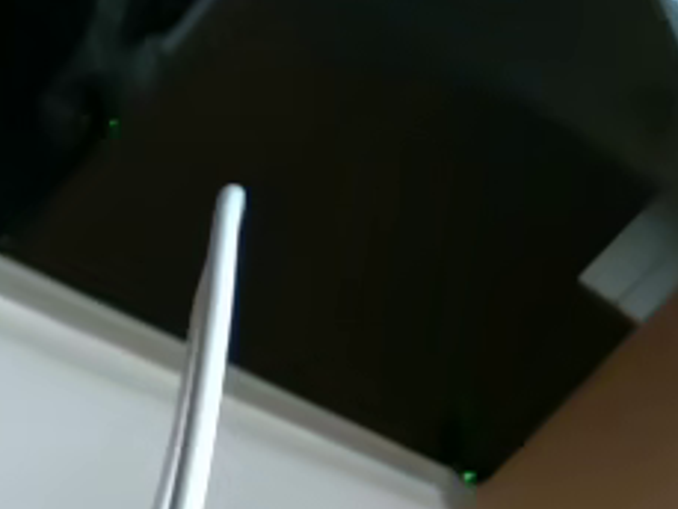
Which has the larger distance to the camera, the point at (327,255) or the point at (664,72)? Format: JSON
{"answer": "point at (664,72)"}

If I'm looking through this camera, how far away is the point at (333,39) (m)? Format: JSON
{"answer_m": 0.654}

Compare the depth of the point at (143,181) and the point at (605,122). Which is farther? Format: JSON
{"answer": "point at (605,122)"}

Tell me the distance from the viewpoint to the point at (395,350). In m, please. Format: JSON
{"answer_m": 0.904}

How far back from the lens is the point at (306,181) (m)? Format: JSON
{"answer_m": 0.711}

